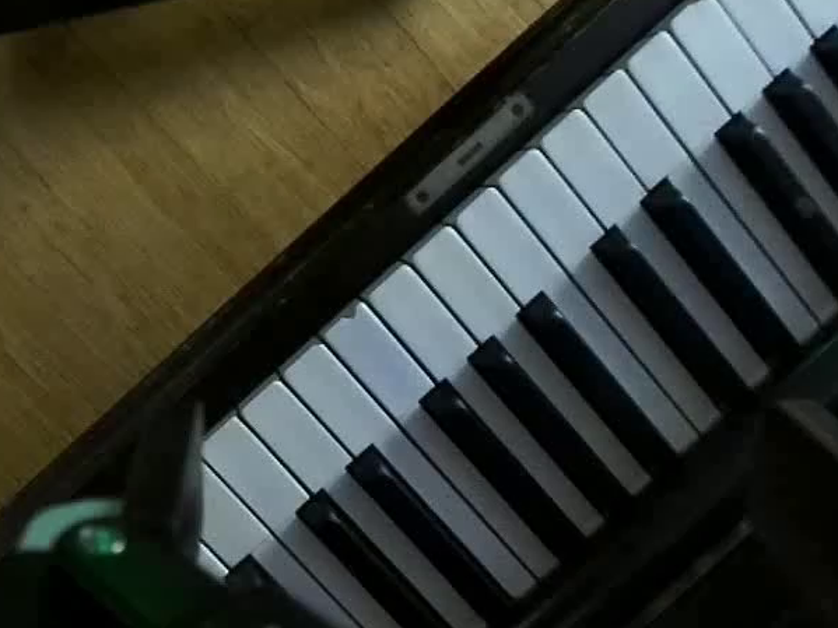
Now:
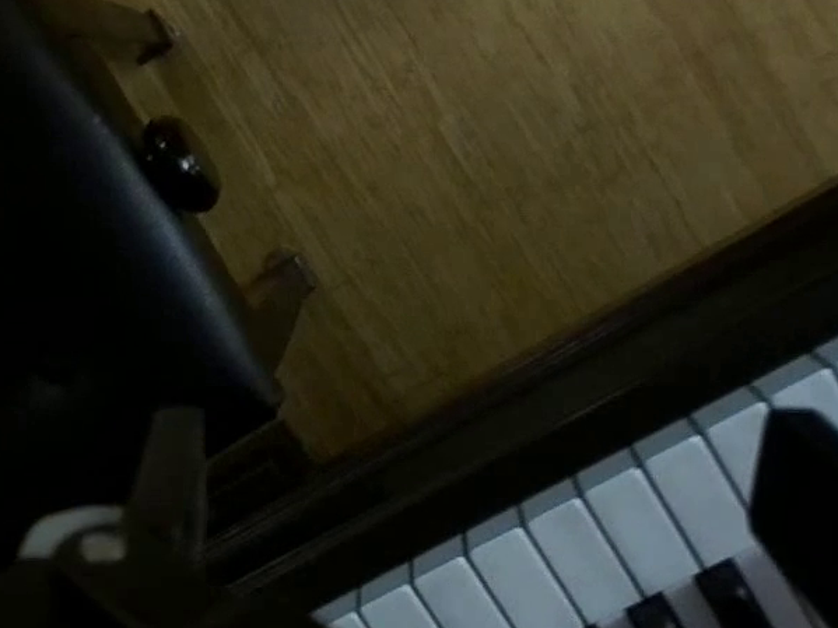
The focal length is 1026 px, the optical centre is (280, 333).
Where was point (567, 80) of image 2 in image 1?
[111, 289]
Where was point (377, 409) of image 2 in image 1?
hidden
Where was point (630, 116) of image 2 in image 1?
[174, 311]
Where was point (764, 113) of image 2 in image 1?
hidden
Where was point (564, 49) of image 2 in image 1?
[102, 264]
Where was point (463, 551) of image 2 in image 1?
out of view
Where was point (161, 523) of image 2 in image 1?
on the gripper
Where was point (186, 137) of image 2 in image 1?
out of view
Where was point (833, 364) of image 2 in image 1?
out of view
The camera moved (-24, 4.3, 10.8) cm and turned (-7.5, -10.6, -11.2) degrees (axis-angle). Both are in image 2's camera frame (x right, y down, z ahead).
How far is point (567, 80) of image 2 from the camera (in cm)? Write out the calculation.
Match in image 1: (111, 289)
Lens distortion: small
Corrected for the turn = (111, 289) rotated by (7.5, 10.6, 11.2) degrees = (325, 141)
Shift in x = 325 - 567 = -242 px
Pixels from centre = 325 - 280 = 45 px
Depth = (focal length * move right - pixels from centre * move ahead) / shift = (1026 * (-24) - 45 * 10.8) / (-242) = (-24624 - 486) / (-242) = -25110 / (-242) = 103.8 cm
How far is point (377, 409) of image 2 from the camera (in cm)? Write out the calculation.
Match in image 1: hidden, so can't triangulate
Estimated depth ≈ 115.2 cm
